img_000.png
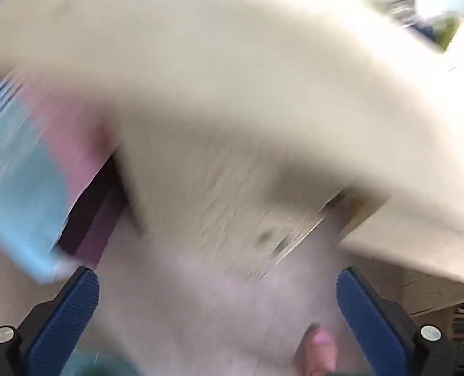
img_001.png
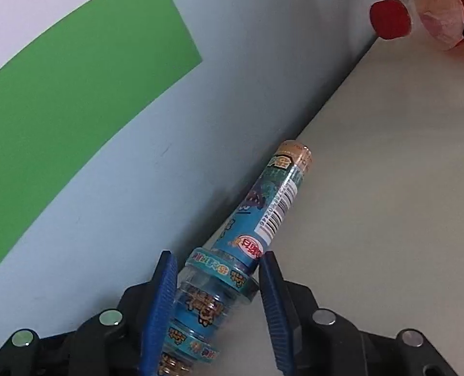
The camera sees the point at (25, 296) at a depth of 11 centimeters.
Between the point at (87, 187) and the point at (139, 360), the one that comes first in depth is the point at (139, 360).
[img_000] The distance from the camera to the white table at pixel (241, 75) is 22 centimeters.
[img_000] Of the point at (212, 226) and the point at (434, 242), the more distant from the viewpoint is the point at (212, 226).
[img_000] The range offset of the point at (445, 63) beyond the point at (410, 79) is 5 centimeters.
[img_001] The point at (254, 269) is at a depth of 12 centimeters.
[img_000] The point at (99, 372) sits 60 centimeters from the camera.
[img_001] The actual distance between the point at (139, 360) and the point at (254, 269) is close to 6 centimeters.
